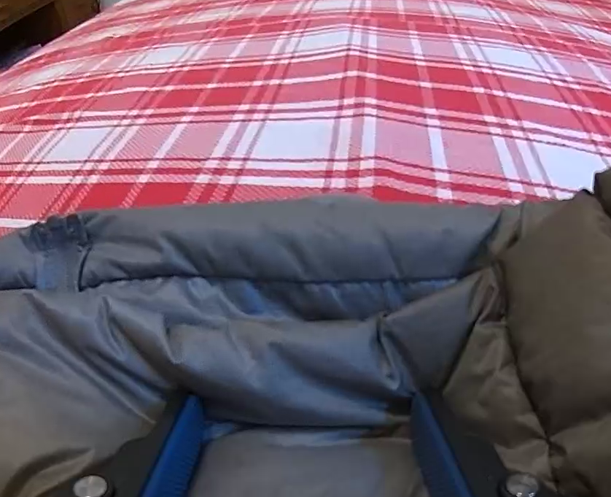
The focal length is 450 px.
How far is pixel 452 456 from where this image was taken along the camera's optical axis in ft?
0.257

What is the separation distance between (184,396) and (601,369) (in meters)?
0.098

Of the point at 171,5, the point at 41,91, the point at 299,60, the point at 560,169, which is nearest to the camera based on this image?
the point at 560,169

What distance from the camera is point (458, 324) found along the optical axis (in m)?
0.111

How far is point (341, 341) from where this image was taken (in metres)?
0.109

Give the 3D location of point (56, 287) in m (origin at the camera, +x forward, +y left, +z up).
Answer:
(0.128, 0.080, -0.011)

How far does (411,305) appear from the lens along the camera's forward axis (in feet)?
0.372

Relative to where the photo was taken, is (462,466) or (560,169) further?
(560,169)

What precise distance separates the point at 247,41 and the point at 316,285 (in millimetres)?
347

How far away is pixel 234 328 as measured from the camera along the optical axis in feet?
0.368

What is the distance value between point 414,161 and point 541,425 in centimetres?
15.5

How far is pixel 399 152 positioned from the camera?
0.745 feet

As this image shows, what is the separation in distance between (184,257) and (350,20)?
383mm

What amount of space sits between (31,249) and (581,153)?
26.9cm

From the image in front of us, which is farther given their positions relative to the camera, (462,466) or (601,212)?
(601,212)

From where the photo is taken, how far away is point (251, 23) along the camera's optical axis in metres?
0.446

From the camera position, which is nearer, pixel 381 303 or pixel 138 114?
pixel 381 303

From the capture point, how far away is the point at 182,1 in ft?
2.108

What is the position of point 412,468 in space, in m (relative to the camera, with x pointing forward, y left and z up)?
(0.096, -0.026, -0.052)

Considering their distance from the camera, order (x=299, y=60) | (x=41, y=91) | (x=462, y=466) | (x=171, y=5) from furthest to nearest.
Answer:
(x=171, y=5)
(x=41, y=91)
(x=299, y=60)
(x=462, y=466)

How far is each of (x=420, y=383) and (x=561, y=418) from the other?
0.123 ft

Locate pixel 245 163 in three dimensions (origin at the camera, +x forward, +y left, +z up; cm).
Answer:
(23.6, 3.2, 4.6)

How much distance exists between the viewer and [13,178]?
26.6cm
